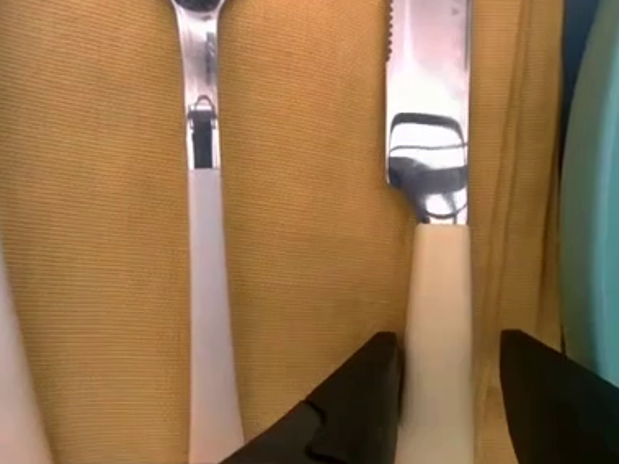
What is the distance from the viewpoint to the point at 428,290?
0.093 meters

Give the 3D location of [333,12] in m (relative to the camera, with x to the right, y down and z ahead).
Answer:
(0.004, -0.037, 0.091)

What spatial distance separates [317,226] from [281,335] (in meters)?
0.020

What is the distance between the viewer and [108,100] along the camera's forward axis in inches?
3.42

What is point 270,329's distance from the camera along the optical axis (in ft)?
0.308

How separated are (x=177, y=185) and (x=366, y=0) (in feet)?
0.146

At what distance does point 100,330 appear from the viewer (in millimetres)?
89

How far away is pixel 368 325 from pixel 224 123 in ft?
0.141

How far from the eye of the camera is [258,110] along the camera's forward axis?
9.1 cm

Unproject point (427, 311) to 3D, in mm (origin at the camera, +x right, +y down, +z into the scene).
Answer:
(21, 14, 93)

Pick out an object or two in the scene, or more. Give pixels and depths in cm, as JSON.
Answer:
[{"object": "mustard napkin", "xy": [301, 200], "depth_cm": 9.3}, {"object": "knife", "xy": [427, 136], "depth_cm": 9.2}]

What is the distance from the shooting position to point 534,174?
0.325 feet

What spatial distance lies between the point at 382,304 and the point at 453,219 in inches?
0.79

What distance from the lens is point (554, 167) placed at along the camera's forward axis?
101mm

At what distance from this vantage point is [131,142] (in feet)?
0.288
